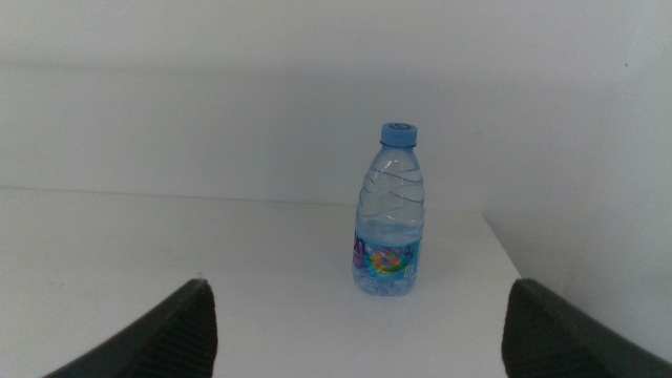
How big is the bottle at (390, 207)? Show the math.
Physical size ≈ 16.6 cm
Opposite edges: (383, 294), (398, 122)
Size in the image = √((398 - 383)² + (294 - 122)²) = 173 px
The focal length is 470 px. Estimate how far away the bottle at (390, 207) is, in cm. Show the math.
Depth = focal length · physical size / size in the image = 470 · 16.6 / 173 = 45.1 cm
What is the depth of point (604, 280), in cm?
61.5
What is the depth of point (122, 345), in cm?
8.4
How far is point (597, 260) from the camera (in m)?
0.633
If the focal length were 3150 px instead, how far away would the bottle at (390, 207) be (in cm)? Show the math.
Depth = focal length · physical size / size in the image = 3150 · 16.6 / 173 = 302.3 cm
